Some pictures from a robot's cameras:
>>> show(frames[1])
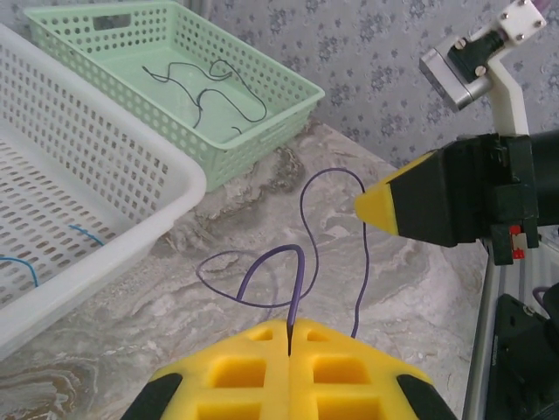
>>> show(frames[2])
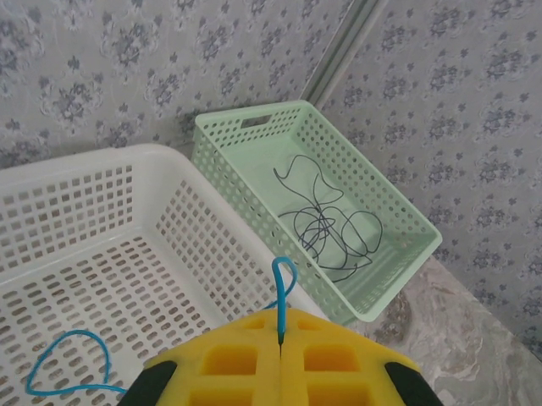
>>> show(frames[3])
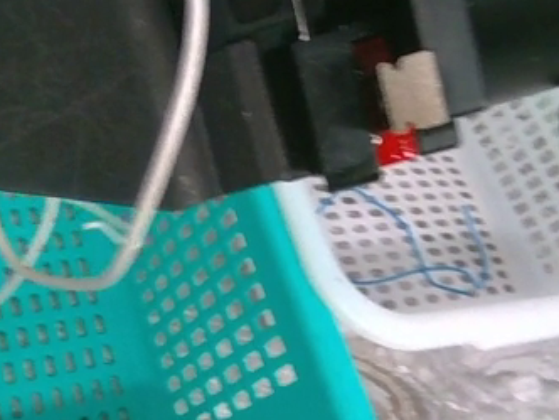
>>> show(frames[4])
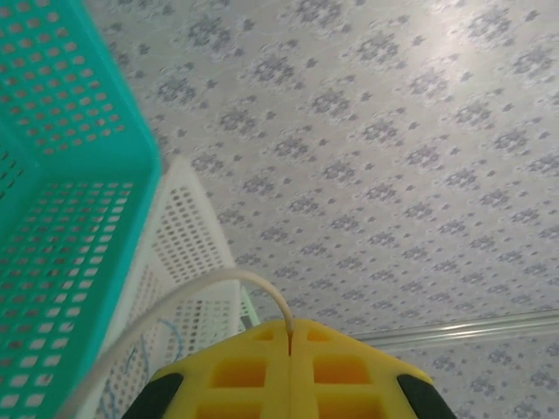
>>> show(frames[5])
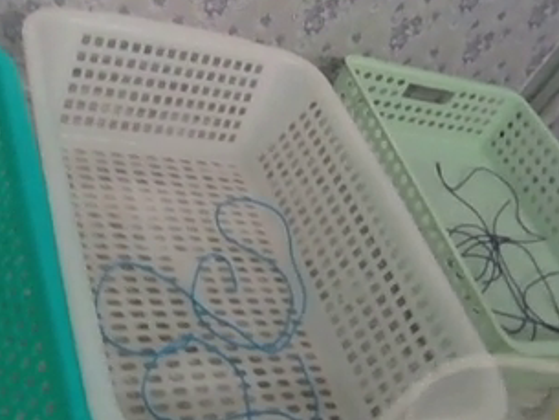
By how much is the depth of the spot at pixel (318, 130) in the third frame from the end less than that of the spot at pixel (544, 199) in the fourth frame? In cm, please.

49 centimeters.

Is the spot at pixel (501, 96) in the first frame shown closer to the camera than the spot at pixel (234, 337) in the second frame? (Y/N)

N.

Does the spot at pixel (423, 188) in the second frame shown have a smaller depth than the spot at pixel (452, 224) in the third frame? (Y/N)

N.

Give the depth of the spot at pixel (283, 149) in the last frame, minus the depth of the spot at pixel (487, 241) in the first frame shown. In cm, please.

44 centimeters.

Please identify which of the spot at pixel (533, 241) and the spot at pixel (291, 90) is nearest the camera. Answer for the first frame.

The spot at pixel (533, 241).

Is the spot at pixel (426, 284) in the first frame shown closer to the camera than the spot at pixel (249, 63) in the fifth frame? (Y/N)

Y.

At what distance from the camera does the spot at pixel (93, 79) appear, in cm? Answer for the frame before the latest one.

28 centimeters.

